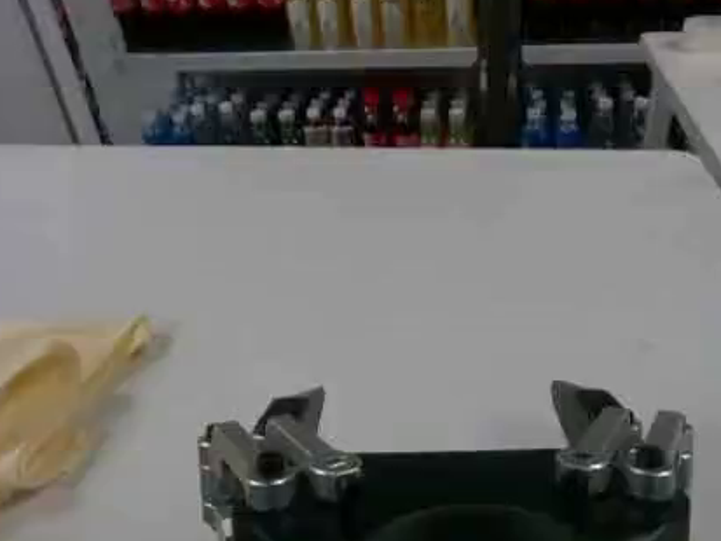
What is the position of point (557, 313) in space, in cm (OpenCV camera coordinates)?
(13.6, 3.0, 38.6)

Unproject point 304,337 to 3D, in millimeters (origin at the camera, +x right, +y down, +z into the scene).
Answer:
(-36, 45, 394)

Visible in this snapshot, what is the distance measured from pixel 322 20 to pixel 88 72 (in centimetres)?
56.5

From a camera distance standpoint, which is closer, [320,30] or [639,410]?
[639,410]

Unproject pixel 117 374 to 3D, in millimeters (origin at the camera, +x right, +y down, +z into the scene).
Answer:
(-153, 66, 385)

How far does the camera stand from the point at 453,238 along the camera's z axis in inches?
18.99

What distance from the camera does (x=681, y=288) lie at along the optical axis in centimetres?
39.3

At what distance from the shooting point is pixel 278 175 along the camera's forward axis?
622 millimetres

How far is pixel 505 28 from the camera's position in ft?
3.789

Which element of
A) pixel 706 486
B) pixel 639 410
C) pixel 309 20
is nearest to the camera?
pixel 706 486

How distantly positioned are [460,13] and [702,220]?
0.942 m

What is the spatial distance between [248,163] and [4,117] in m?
2.125

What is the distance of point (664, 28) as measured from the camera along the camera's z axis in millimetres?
1190

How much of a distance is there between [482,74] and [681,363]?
102.3cm

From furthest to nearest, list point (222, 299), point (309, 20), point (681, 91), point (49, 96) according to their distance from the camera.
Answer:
point (49, 96) > point (309, 20) > point (681, 91) > point (222, 299)

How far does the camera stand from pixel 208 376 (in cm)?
37.3

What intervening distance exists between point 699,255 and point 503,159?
23.9 cm

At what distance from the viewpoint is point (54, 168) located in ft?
2.281

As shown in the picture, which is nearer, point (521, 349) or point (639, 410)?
point (639, 410)

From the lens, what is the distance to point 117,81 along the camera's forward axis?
1.650m

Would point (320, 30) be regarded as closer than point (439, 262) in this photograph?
No

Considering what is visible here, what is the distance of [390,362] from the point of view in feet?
1.195

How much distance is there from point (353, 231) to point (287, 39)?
102.9cm
